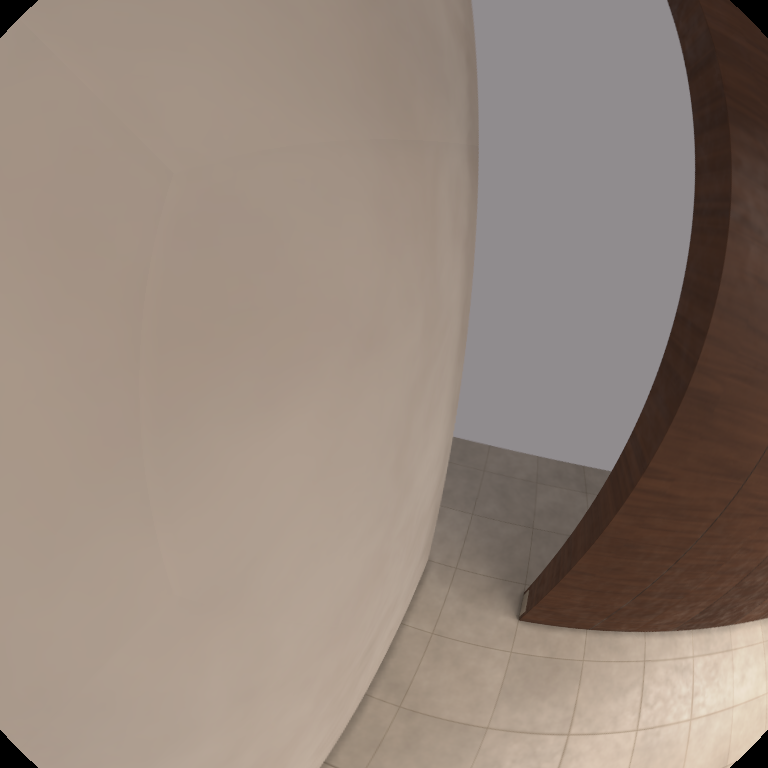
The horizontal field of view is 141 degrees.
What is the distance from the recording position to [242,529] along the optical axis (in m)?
0.148

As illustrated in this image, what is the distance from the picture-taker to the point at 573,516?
1.644 metres

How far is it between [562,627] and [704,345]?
1.465 meters

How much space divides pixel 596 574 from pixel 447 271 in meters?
1.142

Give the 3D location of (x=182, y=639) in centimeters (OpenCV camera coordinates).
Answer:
(-10.8, 13.7, 10.1)

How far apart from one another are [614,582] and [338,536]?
1.204 metres

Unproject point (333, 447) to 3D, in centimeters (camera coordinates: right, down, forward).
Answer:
(-3.9, 4.9, 23.4)

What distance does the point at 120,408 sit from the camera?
78 mm

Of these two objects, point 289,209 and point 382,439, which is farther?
point 382,439

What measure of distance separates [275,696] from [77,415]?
1.143ft

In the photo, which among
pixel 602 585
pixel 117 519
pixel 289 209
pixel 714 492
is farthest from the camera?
pixel 602 585

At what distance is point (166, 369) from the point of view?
9.5cm

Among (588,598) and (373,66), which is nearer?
(373,66)

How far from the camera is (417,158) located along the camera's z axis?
0.265 metres

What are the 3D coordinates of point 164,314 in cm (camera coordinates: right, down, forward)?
(-7.8, -2.5, 8.9)

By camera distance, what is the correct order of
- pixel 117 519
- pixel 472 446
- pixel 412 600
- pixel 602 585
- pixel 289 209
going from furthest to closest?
pixel 472 446 → pixel 412 600 → pixel 602 585 → pixel 289 209 → pixel 117 519

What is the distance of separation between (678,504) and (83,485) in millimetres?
1105

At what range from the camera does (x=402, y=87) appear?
195 mm

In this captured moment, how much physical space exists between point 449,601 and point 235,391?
1.617m

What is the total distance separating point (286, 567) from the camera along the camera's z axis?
0.642 feet

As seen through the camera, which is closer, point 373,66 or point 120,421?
point 120,421

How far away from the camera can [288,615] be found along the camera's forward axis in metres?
0.207

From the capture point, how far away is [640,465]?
0.606 metres
